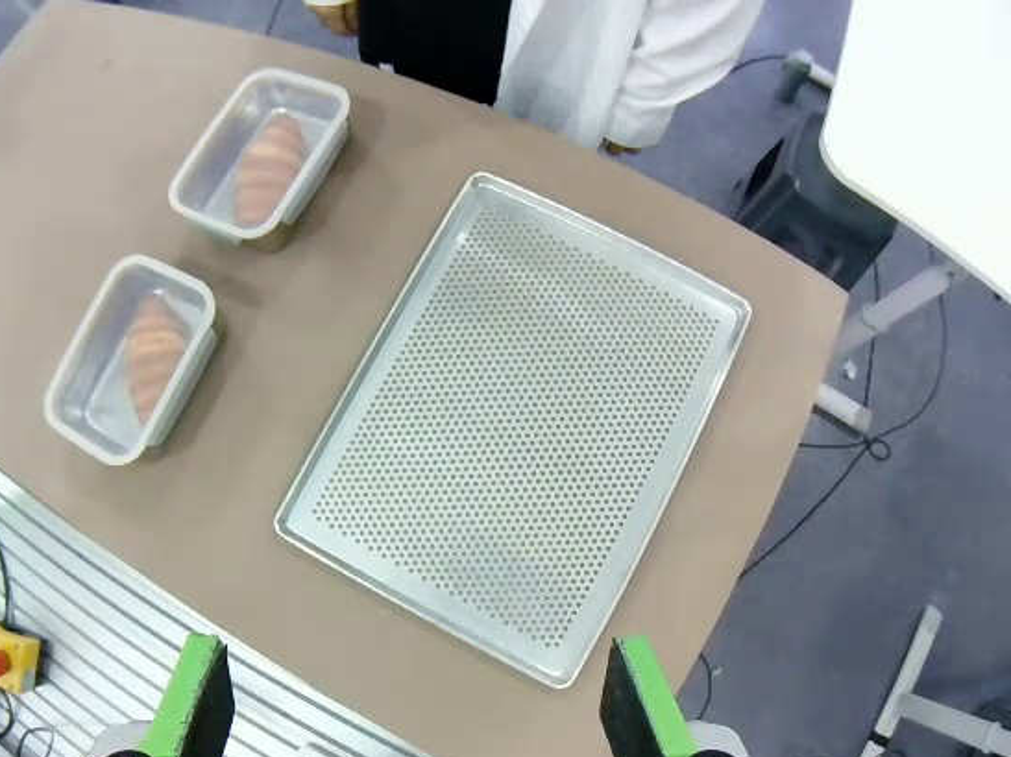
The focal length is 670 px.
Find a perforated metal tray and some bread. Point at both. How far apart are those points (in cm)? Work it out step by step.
Perforated metal tray: at (496, 462), depth ≈ 60.4 cm
Bread: at (274, 157), depth ≈ 64.7 cm
Offset across the image ≈ 38.8 cm
Depth offset = 64.7 - 60.4 = 4.3 cm
Total distance = √(offset across the image² + depth offset²) = √(38.8² + 4.3²) = 39.0 cm
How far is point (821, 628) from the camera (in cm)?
137.2
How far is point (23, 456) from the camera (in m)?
0.657
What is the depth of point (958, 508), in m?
1.357
